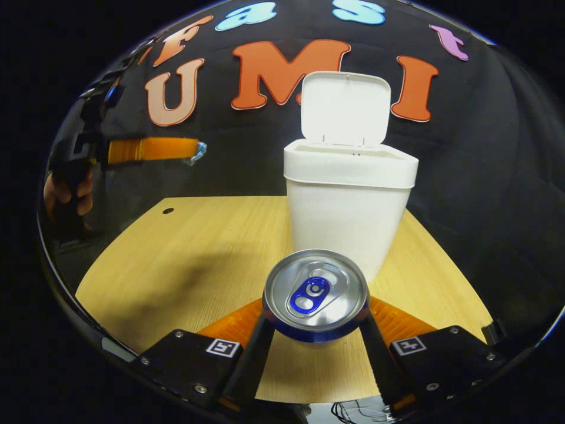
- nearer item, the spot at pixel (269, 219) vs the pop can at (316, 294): the pop can at (316, 294)
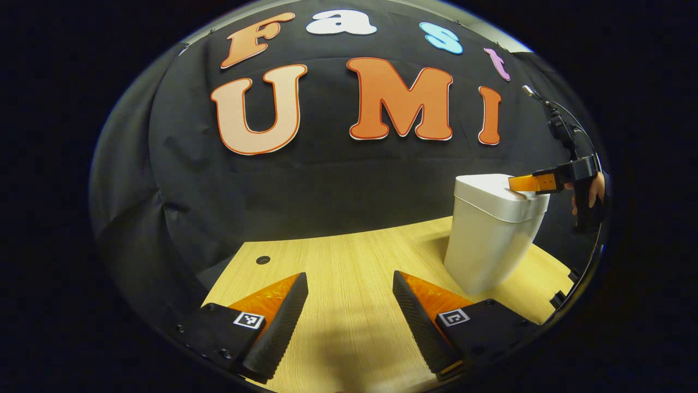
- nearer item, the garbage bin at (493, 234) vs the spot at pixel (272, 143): the garbage bin at (493, 234)
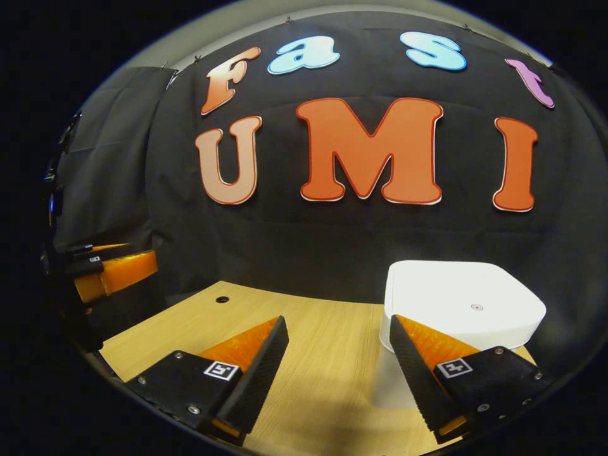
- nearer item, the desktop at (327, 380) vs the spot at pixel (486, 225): the desktop at (327, 380)
